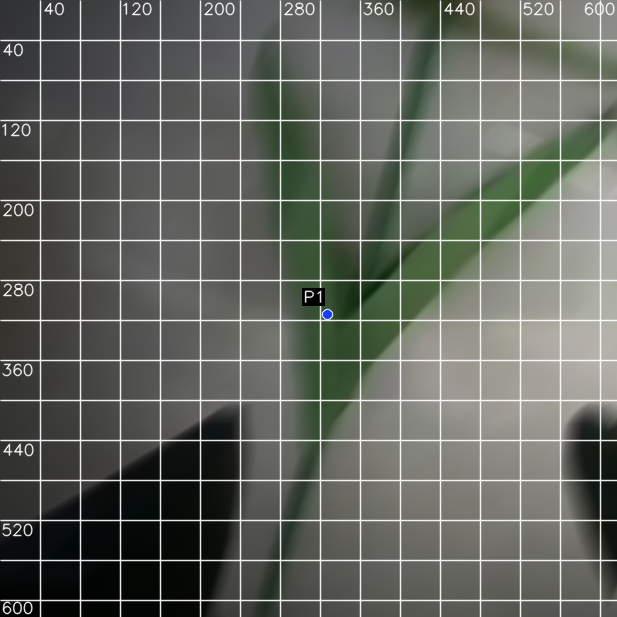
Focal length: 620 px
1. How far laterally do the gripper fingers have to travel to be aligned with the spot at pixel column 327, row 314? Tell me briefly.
Estimate: 0.8 in left.
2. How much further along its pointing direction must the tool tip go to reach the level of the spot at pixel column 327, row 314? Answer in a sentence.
The spot at pixel column 327, row 314 is 2.7 in ahead.
